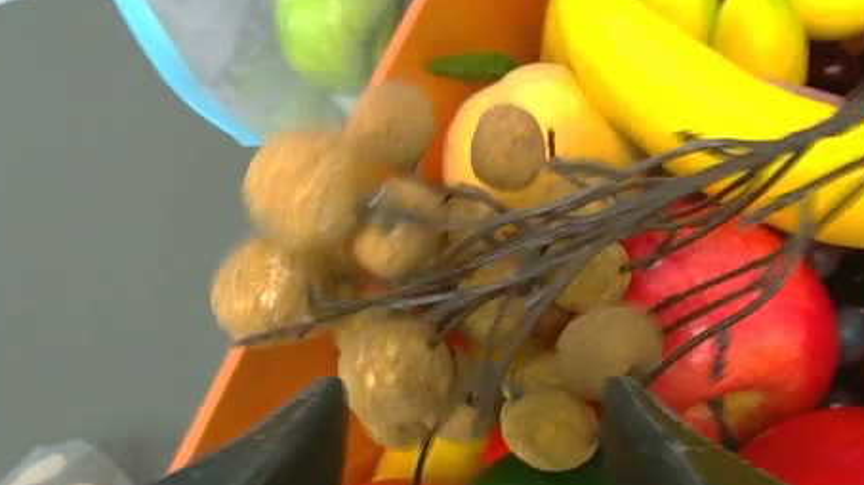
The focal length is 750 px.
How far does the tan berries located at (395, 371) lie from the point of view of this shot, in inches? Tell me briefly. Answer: The tan berries located at (395, 371) is at a depth of 6.1 inches.
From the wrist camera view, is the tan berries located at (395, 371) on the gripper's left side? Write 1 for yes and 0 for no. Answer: 1
